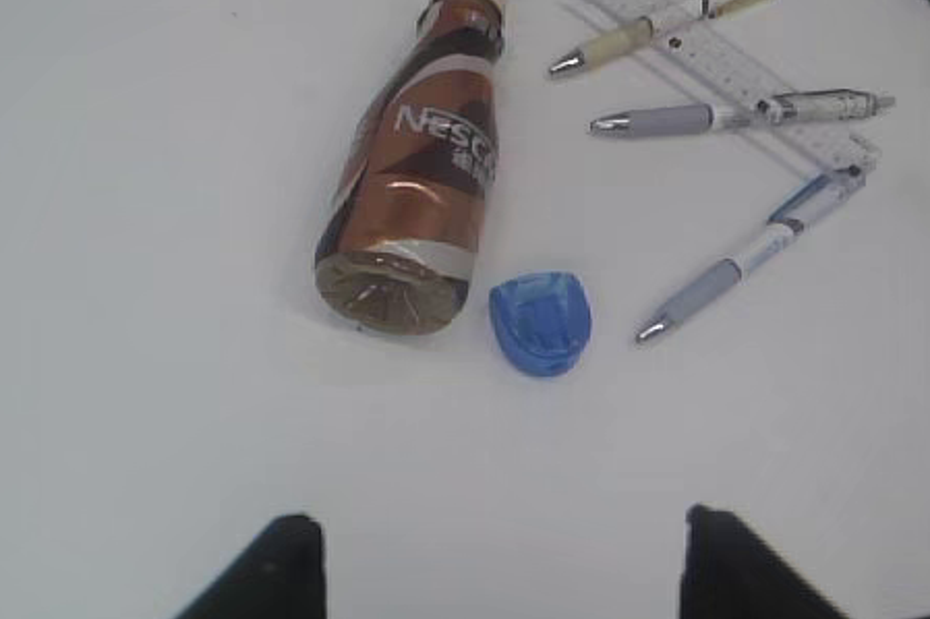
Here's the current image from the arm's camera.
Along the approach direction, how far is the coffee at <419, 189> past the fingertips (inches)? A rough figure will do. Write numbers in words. ten inches
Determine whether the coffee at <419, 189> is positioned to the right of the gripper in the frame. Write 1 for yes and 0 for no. 0
